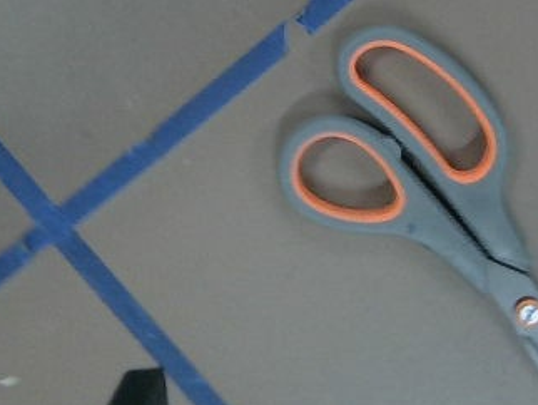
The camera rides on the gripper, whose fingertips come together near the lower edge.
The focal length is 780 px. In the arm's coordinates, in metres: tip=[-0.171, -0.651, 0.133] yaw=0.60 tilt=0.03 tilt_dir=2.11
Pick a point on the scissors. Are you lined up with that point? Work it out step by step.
Scissors: pixel (446, 205)
Going straight down, the gripper lands at: (365, 236)
Offset right in the picture ≈ 0.030 m
Offset up in the picture ≈ 0.010 m
Picture right, in the arm's axes = (cos(yaw), sin(yaw)) = (cos(0.60), sin(0.60)) = (0.825, 0.565)
Picture up, in the arm's axes = (-sin(yaw), cos(yaw)) = (-0.565, 0.825)
Move = offset right × picture right + offset up × picture up = 0.030 × (0.825, 0.565) + 0.010 × (-0.565, 0.825) = (0.019, 0.025) m
Goal = tip + move = (-0.171, -0.651) + (0.019, 0.025) = (-0.152, -0.626) m
Length of the move = √(0.019² + 0.025²) = 0.031 m
Lined up (within 0.02 m)? 0.031 ≥ 0.02, so no
